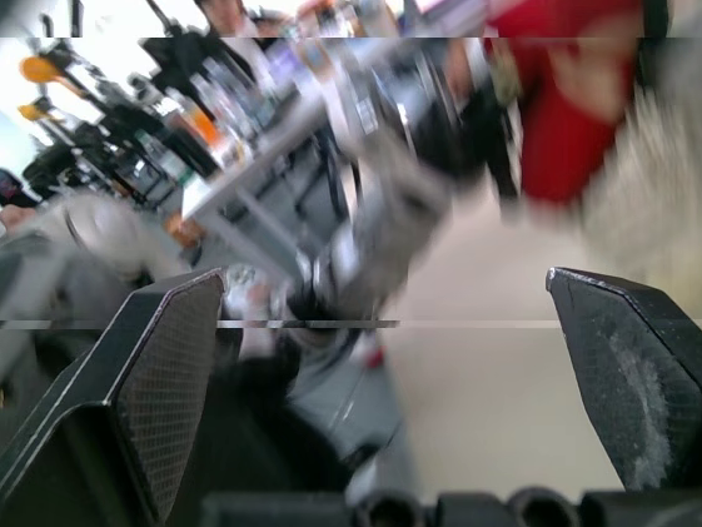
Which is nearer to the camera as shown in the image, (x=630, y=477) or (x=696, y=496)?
(x=696, y=496)

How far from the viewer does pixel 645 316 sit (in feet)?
0.231

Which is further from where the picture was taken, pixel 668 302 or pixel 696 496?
pixel 668 302

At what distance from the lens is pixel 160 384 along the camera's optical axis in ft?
0.233

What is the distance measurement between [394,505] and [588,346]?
0.054 m

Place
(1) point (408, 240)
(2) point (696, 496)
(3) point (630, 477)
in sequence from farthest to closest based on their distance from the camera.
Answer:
(1) point (408, 240), (3) point (630, 477), (2) point (696, 496)

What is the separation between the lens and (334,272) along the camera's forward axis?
37.9 centimetres

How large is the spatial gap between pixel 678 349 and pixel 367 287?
0.314m

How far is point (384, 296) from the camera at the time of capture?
39.3 cm

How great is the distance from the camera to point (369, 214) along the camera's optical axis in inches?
11.92

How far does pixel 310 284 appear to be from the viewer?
0.410 metres

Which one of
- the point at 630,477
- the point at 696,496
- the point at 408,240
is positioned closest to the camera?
the point at 696,496

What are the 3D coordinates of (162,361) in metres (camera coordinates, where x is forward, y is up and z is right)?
(0.072, -0.014, -0.028)

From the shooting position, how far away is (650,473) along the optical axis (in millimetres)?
68

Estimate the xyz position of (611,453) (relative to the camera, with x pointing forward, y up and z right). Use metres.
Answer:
(0.078, -0.031, 0.043)

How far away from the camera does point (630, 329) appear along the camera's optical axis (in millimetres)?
73

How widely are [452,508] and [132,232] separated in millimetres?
368

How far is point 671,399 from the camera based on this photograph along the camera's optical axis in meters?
0.064

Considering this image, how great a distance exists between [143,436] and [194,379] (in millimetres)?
21

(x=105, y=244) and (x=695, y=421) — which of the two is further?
(x=105, y=244)

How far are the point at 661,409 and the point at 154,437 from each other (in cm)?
7.1

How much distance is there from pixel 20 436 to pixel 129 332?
1.8cm

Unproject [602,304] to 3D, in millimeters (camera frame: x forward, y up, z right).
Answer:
(82, -7, 43)
